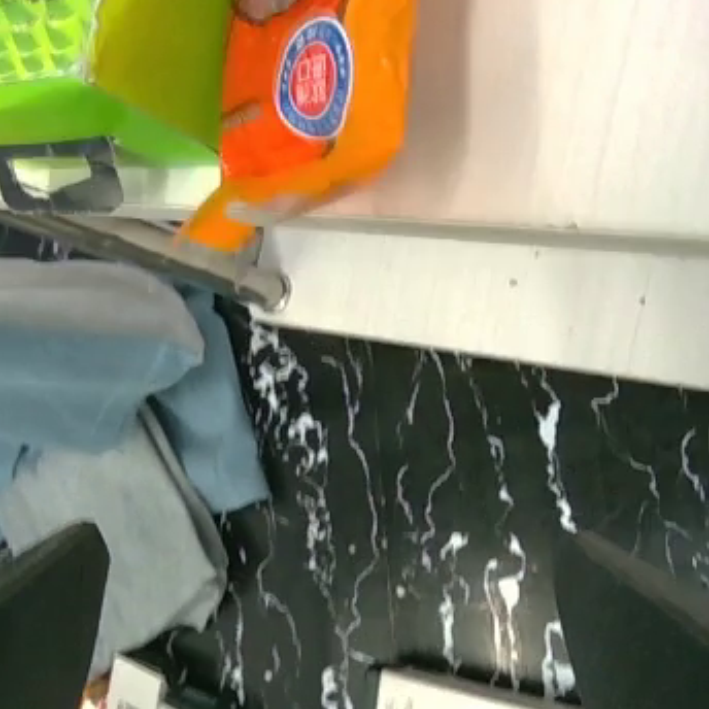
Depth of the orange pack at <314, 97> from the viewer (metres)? It's 0.170 meters away.
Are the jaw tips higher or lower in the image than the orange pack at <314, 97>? In the image, the jaw tips appear lower than the orange pack at <314, 97>.
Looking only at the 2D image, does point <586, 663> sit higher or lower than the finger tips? In the 2D image, point <586, 663> appears lower than the finger tips.
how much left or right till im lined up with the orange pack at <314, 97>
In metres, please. Roughly 0.001 meters left for the orange pack at <314, 97>.
